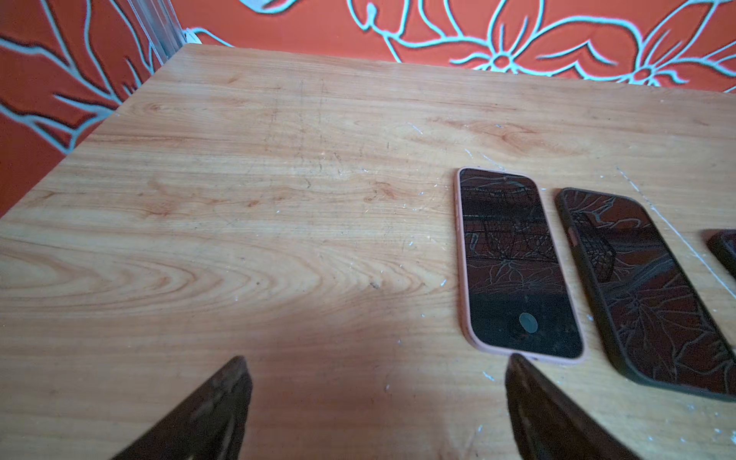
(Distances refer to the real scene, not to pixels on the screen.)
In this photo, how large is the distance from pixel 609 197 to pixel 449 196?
14.6 centimetres

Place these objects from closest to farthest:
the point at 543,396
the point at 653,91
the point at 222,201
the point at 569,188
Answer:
the point at 543,396
the point at 222,201
the point at 569,188
the point at 653,91

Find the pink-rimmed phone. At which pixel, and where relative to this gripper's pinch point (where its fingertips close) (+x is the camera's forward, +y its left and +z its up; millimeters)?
[518,263], offset (93, -105, 23)

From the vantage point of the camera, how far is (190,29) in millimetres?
386

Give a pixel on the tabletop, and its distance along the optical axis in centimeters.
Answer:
(239, 199), 21.9 centimeters

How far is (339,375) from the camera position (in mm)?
150

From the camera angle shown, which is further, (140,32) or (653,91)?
(653,91)

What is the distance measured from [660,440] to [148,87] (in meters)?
0.522

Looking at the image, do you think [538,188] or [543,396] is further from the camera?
[538,188]

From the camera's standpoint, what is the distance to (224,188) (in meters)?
0.225

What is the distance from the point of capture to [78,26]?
28.3 cm

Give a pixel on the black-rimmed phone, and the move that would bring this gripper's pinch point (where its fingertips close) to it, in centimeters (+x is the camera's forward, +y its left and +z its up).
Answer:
(637, 286), offset (8.9, -18.8, 0.7)

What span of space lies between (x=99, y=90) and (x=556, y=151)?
0.534m

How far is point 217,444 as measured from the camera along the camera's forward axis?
8.0cm

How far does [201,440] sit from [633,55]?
63.0 cm

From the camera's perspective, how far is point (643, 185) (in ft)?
0.859

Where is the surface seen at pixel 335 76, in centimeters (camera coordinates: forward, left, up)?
(34.9, 5.2, 18.3)

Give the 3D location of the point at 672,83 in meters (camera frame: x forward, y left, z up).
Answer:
(0.426, -0.495, 0.213)

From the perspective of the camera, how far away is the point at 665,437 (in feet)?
0.468

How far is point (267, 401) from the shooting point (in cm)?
14.1
